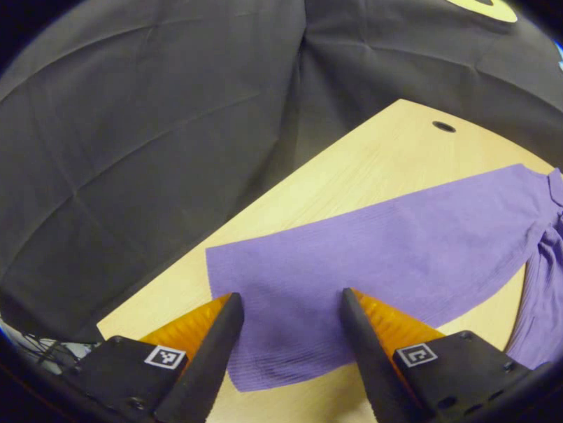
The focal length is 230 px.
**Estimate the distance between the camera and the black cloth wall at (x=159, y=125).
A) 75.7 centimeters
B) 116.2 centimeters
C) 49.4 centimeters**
C) 49.4 centimeters

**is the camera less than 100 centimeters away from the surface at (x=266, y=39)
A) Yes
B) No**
A) Yes

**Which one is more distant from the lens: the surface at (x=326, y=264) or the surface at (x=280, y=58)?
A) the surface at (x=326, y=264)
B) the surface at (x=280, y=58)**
B) the surface at (x=280, y=58)

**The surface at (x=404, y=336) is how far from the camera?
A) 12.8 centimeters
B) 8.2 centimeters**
B) 8.2 centimeters

